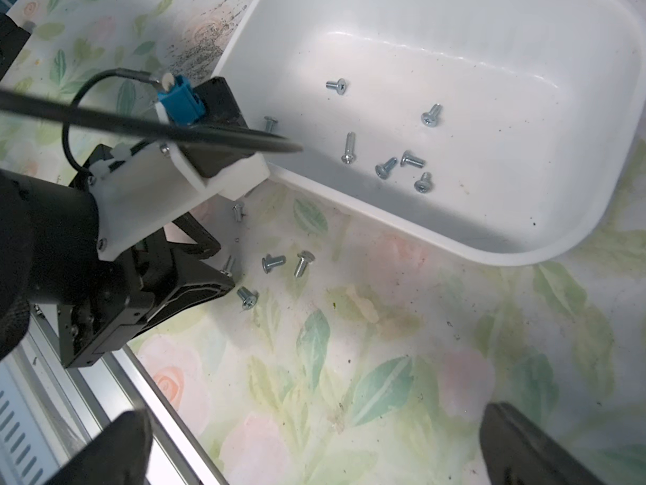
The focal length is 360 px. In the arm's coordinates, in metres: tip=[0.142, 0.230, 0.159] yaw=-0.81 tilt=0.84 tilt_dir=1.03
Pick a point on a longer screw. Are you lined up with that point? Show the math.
Longer screw: at (348, 156)
Where the gripper would land if lowered straight down: (373, 380)
Offset right in the image ≈ -0.008 m
Offset up in the image ≈ 0.150 m
Image right, in the arm's axes = (cos(yaw), sin(yaw)) = (cos(-0.81), sin(-0.81)) = (0.689, -0.724)
Image up, in the arm's axes = (-sin(yaw), cos(yaw)) = (0.724, 0.689)
Move = offset right × image right + offset up × image up = -0.008 × (0.689, -0.724) + 0.150 × (0.724, 0.689) = (0.103, 0.109) m
New position = tip + move = (0.142, 0.230) + (0.103, 0.109) = (0.245, 0.339) m
Length of the move = √(0.103² + 0.109²) = 0.150 m
Lined up (within 0.02 m)? 0.150 ≥ 0.02, so no
